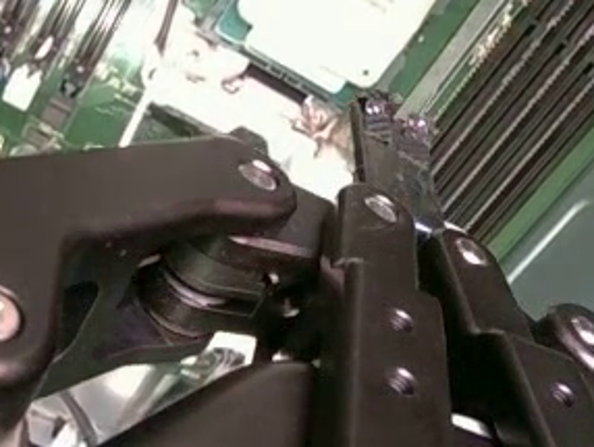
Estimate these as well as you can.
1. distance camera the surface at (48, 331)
Roughly 7.5 centimetres.
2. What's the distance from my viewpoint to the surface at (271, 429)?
Close to 8.1 centimetres.
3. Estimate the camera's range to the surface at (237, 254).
Maybe 11.3 centimetres.
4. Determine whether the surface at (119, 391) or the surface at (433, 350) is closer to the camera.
The surface at (433, 350) is closer to the camera.
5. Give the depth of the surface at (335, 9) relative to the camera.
It's 20.5 centimetres away.
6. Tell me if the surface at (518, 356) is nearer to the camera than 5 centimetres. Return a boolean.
false
